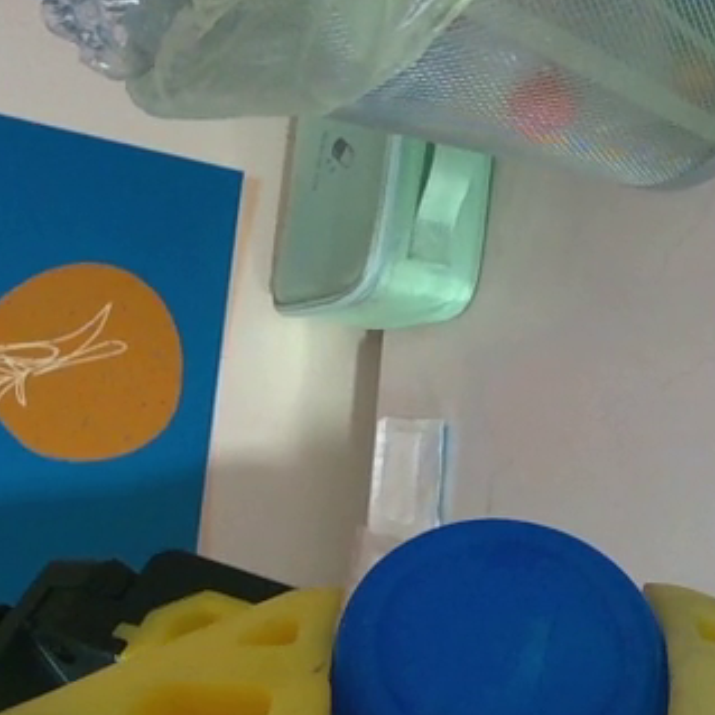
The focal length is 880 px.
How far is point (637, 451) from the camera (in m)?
0.49
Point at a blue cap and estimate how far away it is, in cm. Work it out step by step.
Pixel: (500, 660)
Edge pixels: (332, 690), (666, 690)
Size in the image = 666 - 332 = 334 px
Physical size ≈ 2.8 cm
Distance = focal length × physical size / size in the image = 880 × 2.8 / 334 = 7.4 cm
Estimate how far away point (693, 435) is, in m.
0.46
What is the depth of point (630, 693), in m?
0.07
